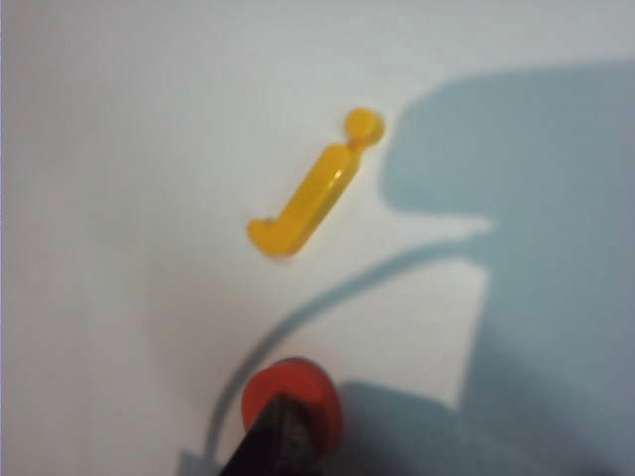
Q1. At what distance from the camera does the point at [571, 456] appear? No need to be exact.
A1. 8 centimetres

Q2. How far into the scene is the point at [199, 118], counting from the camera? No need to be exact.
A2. 12 centimetres

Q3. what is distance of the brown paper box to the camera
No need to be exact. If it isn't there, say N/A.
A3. N/A

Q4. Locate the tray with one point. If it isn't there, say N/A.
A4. N/A

